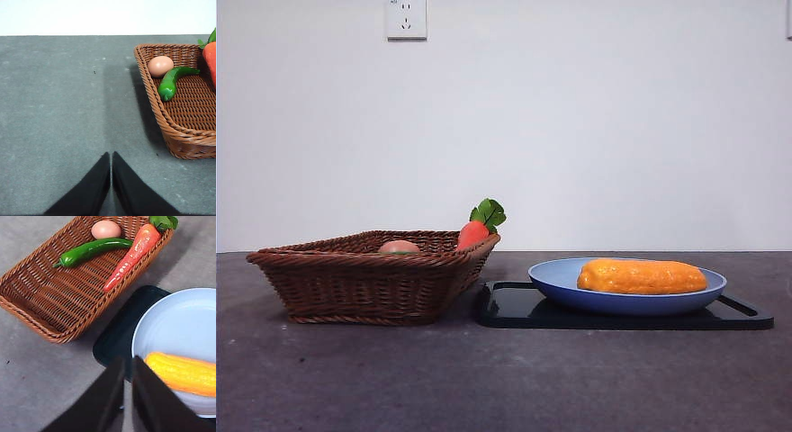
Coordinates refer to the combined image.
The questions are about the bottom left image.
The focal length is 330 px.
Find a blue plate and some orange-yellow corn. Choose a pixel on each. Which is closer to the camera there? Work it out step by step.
Blue plate: pixel (209, 324), depth ≈ 50.6 cm
Orange-yellow corn: pixel (198, 376), depth ≈ 41.6 cm
Comparison: 41.6 < 50.6
Answer: orange-yellow corn
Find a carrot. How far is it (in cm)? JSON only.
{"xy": [131, 254], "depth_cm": 56.2}
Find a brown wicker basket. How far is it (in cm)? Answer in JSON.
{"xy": [31, 298], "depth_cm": 59.3}
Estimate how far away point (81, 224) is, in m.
0.64
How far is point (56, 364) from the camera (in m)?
0.51
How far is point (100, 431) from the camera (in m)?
0.07
